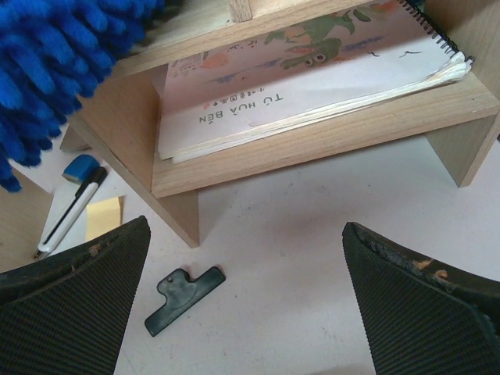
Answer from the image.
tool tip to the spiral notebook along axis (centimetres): 20
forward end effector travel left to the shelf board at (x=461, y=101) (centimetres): 14
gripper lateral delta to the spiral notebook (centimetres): right: 8
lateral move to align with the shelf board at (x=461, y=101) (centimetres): right: 18
